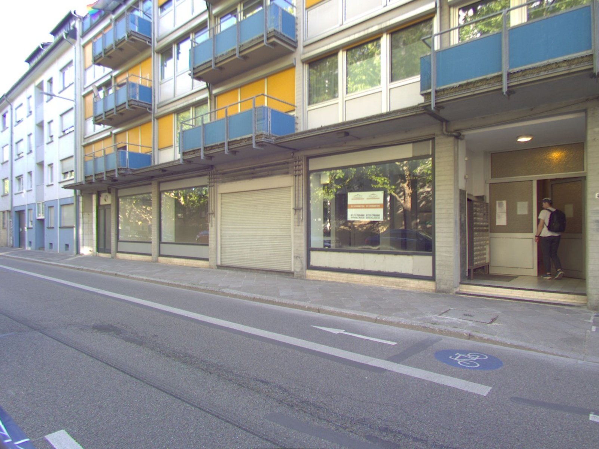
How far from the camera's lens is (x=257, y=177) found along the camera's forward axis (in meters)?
11.7

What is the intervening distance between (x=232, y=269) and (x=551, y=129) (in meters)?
9.37

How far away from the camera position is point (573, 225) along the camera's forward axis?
8777mm

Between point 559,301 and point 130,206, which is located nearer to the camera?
point 559,301

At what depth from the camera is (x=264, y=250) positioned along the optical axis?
37.8 feet

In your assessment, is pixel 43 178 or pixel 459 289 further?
pixel 43 178

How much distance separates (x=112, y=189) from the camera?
18223 mm

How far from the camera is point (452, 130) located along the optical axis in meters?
7.84

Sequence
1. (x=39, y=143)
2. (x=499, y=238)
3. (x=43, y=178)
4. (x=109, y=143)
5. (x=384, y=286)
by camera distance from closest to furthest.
(x=384, y=286) → (x=499, y=238) → (x=109, y=143) → (x=43, y=178) → (x=39, y=143)

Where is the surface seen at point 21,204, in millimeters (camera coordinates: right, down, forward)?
(-22075, -1525, 28934)

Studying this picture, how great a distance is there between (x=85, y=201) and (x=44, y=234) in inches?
281

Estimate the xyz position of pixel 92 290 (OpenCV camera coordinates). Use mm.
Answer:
(-5453, 1698, 9657)

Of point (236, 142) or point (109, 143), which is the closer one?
point (236, 142)

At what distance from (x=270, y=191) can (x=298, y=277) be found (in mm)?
2691

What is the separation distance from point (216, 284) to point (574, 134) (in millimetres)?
9056

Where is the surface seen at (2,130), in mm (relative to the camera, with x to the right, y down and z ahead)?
(-27178, -8357, 33283)

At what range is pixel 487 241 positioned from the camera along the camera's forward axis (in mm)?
9744

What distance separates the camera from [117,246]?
18037 millimetres

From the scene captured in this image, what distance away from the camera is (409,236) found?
19780 mm

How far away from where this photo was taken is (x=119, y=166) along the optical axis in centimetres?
1464

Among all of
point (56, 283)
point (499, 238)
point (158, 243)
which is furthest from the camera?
point (158, 243)

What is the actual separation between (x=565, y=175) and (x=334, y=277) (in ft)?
19.0

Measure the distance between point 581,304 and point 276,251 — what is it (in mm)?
7200
